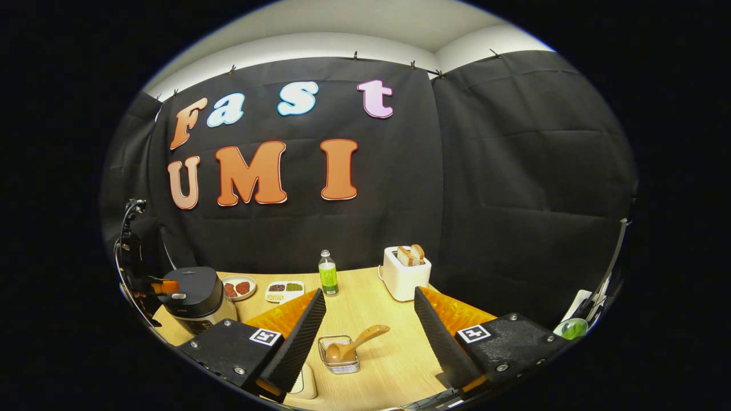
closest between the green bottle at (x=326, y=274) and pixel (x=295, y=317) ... pixel (x=295, y=317)
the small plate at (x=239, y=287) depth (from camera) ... 56 cm
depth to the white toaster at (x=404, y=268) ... 50 cm
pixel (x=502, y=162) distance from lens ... 59 cm
